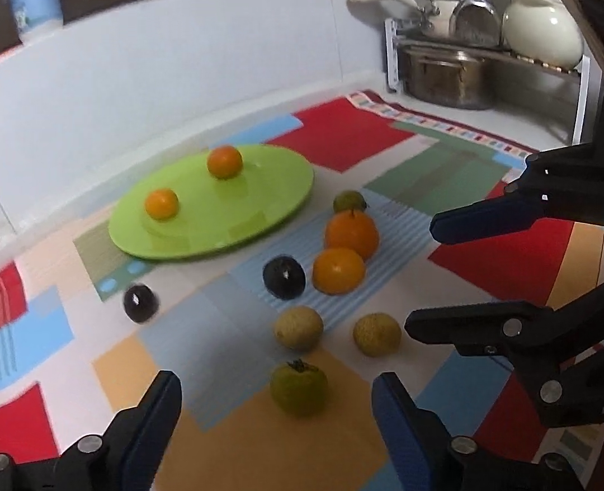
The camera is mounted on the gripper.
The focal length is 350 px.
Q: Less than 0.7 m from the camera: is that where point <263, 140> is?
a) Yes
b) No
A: a
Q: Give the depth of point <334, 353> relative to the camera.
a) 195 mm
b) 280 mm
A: a
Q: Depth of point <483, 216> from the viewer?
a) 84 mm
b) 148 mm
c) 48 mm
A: b
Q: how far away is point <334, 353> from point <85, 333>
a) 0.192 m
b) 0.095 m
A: a
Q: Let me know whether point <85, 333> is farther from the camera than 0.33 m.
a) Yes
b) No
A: b
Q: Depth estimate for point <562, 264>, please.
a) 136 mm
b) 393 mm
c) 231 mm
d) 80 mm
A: c
